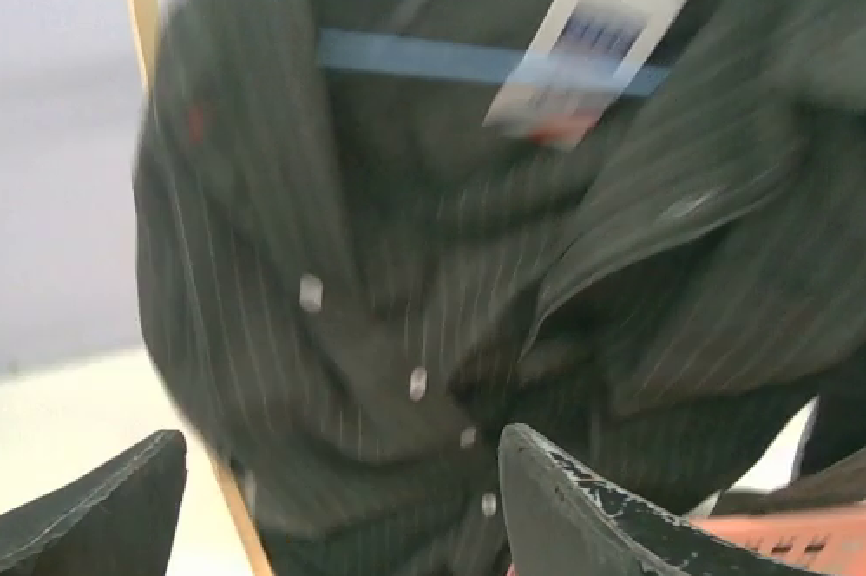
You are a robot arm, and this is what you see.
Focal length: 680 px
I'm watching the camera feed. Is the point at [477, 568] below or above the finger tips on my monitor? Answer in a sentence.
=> The point at [477, 568] appears below the finger tips in the picture.
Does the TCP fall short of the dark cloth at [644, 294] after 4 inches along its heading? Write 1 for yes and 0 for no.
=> 1
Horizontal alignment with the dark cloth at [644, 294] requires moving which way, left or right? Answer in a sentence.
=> To grasp the dark cloth at [644, 294], the jaws have to slide right.
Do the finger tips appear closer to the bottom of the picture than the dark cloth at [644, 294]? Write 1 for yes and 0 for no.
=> 1.
